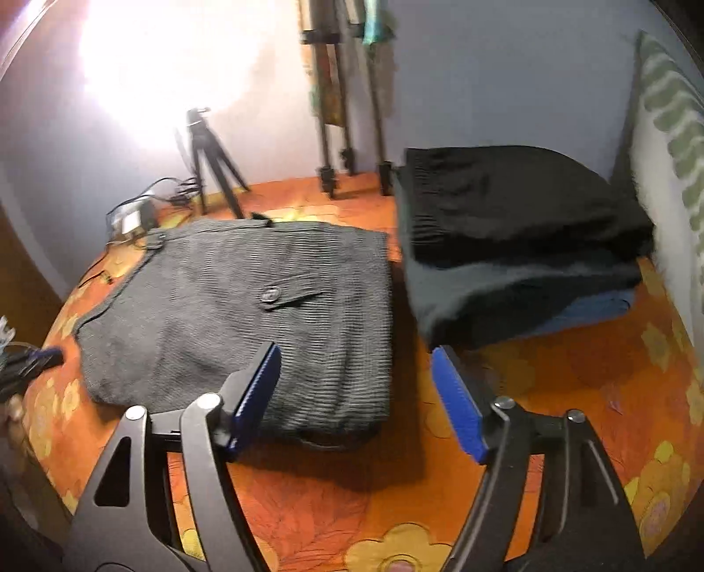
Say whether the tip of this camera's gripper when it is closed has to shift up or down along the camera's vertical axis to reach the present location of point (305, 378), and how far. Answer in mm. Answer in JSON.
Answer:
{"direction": "down", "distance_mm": 28}

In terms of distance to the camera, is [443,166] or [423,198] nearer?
[423,198]

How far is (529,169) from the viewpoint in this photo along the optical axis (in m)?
0.242

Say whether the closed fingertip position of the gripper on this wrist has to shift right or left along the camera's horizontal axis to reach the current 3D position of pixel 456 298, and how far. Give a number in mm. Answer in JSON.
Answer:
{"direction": "right", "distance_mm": 65}

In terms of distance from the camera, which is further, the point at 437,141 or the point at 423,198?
the point at 437,141

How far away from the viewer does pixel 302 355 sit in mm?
182

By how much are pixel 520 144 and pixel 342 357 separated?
0.475 metres

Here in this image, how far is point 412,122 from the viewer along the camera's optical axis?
394mm

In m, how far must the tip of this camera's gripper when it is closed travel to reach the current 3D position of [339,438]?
0.063

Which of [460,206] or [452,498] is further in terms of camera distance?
[460,206]

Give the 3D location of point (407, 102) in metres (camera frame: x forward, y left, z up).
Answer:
(0.368, -0.090, 0.285)

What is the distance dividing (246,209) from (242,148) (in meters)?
0.132

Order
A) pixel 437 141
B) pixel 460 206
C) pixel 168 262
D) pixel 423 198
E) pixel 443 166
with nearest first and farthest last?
pixel 460 206 → pixel 423 198 → pixel 443 166 → pixel 168 262 → pixel 437 141

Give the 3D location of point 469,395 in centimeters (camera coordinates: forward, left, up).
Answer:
(7.4, -3.7, -3.7)

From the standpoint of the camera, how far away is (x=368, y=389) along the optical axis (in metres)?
0.152

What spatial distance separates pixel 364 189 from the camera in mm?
418

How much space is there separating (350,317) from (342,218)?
0.196 m

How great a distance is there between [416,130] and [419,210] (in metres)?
0.252

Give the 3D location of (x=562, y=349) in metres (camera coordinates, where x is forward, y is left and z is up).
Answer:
(0.189, -0.193, -0.066)

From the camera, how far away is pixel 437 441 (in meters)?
0.161

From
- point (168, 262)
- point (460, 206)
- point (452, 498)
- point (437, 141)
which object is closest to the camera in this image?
point (452, 498)

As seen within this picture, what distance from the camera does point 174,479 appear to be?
14.4cm

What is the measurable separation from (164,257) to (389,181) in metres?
0.356

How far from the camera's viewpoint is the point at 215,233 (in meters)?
0.308

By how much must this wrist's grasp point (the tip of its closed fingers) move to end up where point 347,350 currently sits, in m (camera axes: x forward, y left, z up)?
(0.049, 0.004, -0.012)

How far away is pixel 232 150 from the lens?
0.446 metres
